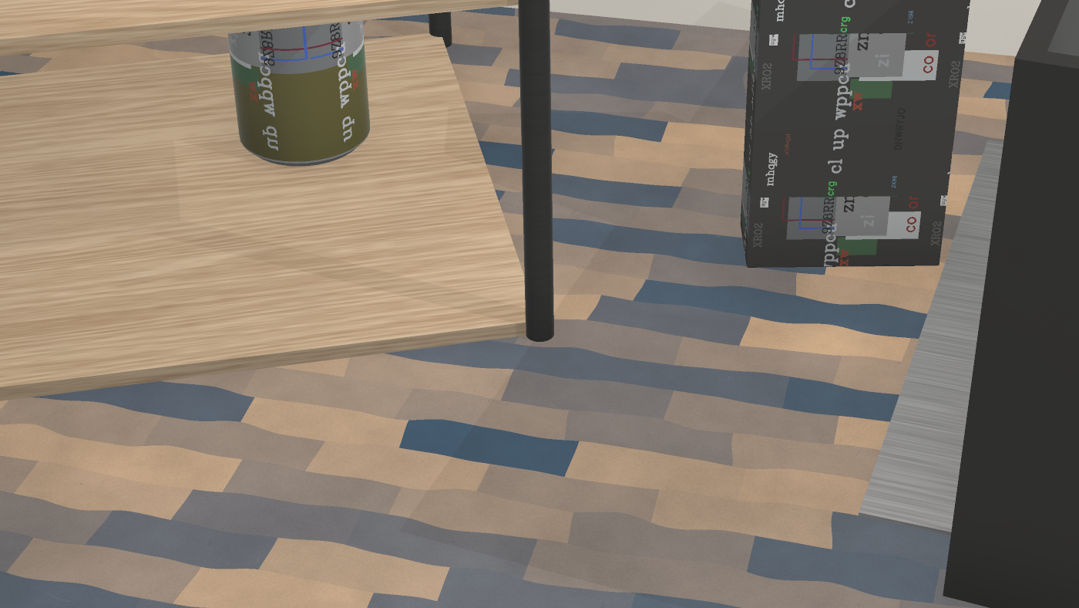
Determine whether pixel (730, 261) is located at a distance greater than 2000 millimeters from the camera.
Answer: no
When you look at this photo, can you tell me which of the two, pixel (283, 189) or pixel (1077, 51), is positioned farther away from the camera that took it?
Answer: pixel (283, 189)
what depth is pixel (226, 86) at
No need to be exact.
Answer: 1047 millimeters
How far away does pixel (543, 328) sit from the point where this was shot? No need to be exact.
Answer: 857 millimeters
